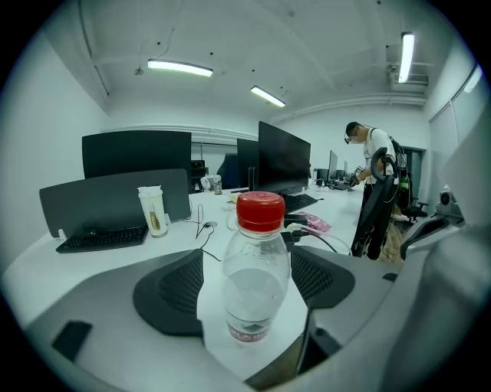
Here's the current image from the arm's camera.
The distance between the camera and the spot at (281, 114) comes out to 12.2 ft.
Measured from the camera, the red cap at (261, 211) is 0.2 ft away.
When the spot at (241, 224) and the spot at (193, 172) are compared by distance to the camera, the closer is the spot at (241, 224).
